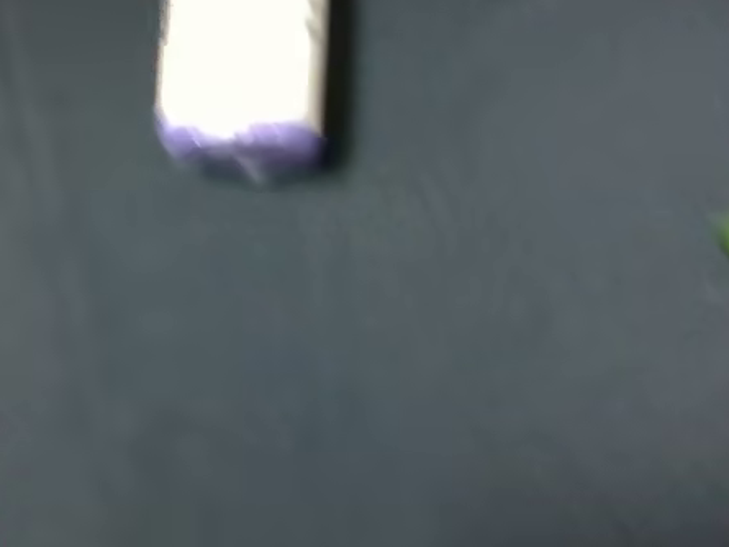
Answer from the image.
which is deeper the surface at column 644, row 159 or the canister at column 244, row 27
surface at column 644, row 159

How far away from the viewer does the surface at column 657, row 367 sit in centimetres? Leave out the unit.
45.8

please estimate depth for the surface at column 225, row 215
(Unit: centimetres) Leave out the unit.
44.9

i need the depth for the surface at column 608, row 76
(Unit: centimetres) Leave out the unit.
47.7

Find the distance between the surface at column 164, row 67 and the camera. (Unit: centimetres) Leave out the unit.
45.6

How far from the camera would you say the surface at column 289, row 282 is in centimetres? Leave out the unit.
44.7

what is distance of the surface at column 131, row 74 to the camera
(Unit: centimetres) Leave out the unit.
45.4

